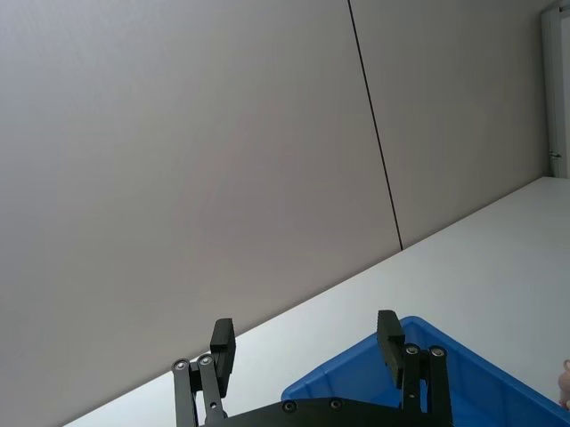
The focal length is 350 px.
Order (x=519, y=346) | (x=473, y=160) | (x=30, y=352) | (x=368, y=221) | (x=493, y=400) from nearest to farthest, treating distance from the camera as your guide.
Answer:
(x=493, y=400) → (x=519, y=346) → (x=30, y=352) → (x=368, y=221) → (x=473, y=160)

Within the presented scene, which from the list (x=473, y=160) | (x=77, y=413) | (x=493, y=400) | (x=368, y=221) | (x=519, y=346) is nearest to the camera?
(x=493, y=400)

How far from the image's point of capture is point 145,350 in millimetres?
530

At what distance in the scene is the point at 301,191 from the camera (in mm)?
590

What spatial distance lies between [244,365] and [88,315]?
231 mm

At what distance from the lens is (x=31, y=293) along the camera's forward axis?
0.459 metres

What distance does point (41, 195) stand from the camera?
0.446 metres

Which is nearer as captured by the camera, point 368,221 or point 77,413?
point 77,413

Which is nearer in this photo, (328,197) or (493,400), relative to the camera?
(493,400)

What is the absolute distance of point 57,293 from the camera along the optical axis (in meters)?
0.471

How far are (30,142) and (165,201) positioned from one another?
0.580 ft

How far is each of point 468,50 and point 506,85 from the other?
0.128 m

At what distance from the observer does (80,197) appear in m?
0.464

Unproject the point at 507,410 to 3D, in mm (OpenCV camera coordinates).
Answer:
(196, 180, 308)

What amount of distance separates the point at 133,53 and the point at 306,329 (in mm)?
465

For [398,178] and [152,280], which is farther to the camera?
[398,178]

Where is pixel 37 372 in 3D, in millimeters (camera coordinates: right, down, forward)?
(-340, 225, 476)

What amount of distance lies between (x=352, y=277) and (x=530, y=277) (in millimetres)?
274

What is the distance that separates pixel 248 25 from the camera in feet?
1.675

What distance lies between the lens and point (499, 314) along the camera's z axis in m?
0.457

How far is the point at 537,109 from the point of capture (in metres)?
0.763

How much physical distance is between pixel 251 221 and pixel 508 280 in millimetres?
396

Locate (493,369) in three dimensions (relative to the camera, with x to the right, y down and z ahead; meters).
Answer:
(0.185, 0.145, 0.311)
